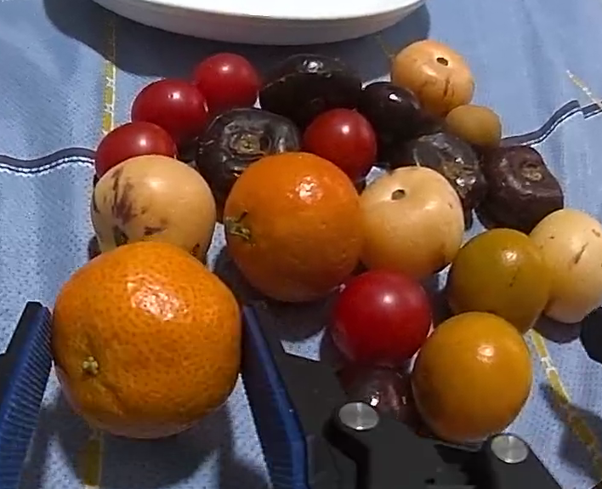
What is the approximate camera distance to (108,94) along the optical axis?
0.738ft

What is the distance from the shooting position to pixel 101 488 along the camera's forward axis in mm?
125

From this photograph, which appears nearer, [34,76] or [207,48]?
[34,76]

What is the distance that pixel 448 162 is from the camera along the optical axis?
0.20 meters

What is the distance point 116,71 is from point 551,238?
21.2cm

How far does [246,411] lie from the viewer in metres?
0.15

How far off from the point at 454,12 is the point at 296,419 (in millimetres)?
335

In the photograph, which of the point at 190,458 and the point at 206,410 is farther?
the point at 190,458

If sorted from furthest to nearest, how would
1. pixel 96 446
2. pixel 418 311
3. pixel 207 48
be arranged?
pixel 207 48 → pixel 418 311 → pixel 96 446

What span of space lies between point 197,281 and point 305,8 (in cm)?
23.2

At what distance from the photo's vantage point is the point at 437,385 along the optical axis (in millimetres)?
138

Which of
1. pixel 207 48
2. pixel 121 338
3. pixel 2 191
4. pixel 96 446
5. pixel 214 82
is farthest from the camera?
pixel 207 48

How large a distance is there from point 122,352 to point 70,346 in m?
0.01

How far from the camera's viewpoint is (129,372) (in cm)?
10.1

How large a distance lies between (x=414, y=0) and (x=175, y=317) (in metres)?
0.22

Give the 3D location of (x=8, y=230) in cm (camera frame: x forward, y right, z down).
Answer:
(17.0, -10.6, -0.4)

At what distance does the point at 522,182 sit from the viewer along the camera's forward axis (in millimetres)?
206

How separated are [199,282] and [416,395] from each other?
0.07 metres

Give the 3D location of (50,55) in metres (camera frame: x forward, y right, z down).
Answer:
(0.238, -0.128, -0.099)

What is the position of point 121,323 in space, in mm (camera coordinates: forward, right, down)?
(101, -36, 17)

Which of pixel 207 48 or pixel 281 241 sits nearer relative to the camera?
pixel 281 241

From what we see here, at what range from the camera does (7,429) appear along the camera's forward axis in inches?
2.80

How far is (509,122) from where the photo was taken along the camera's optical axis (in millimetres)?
261
